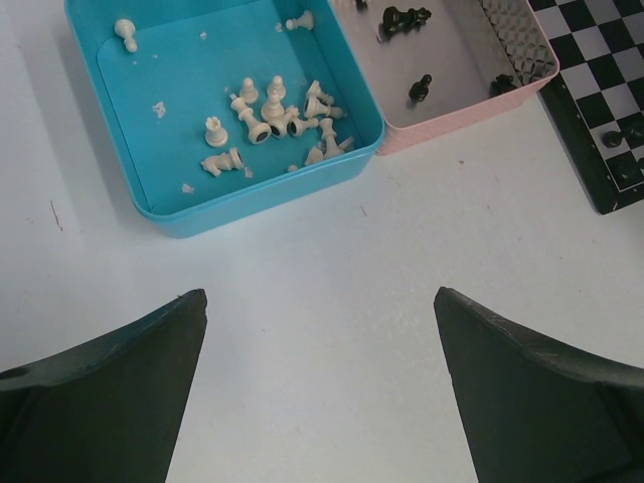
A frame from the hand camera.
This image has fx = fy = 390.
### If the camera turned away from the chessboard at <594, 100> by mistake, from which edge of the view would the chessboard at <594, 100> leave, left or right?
right

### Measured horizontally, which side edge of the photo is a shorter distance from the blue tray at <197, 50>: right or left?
left

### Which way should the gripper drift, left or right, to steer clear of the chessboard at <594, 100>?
left

